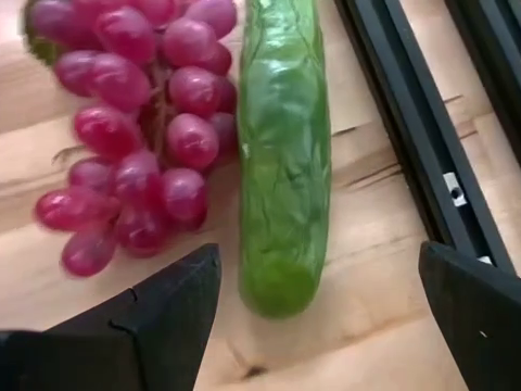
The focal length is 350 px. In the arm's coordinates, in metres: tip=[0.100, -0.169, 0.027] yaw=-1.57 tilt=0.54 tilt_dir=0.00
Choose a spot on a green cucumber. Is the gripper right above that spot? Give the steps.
Green cucumber: pixel (283, 153)
Where the gripper would land: (321, 254)
Offset right in the picture: about -0.014 m
Offset up in the picture: about 0.035 m
Picture right, in the arm's axes = (cos(yaw), sin(yaw)) = (cos(-1.57), sin(-1.57)) = (0.001, -1.000)
Picture up, in the arm's axes = (-sin(yaw), cos(yaw)) = (1.000, 0.001)
Move = offset right * picture right + offset up * picture up = -0.014 * (0.001, -1.000) + 0.035 * (1.000, 0.001) = (0.035, 0.014) m
New position = tip + move = (0.100, -0.169) + (0.035, 0.014) = (0.135, -0.155) m
Length of the move = sqrt(0.035^2 + 0.014^2) = 0.038 m
Lined up (within 0.02 m)? 0.038 >= 0.02, so no
